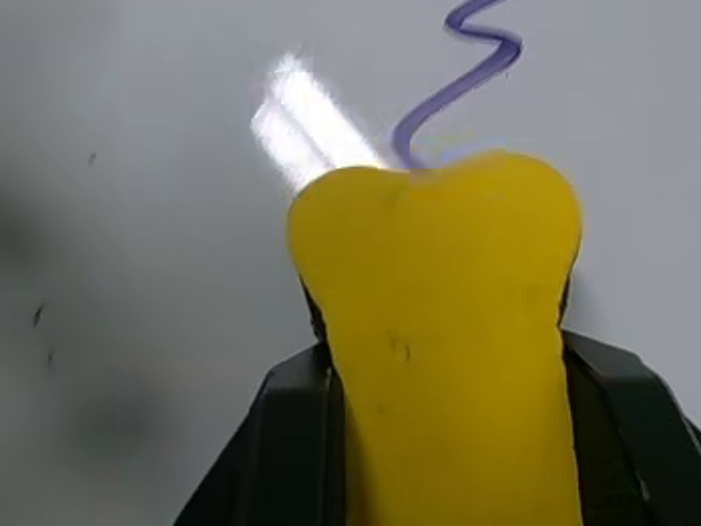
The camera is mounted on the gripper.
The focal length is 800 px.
farther target (the eraser seen at (450, 418), the purple squiggle seen at (462, 75)): The purple squiggle.
estimated depth of the point at (469, 193): 96 millimeters.
nearer the camera, the point at (677, 518) or the point at (483, 261): The point at (677, 518).
depth to the point at (553, 294): 89 millimeters.
spatial distance the point at (366, 81) to the purple squiggle seen at (462, 75): 15 millimeters.
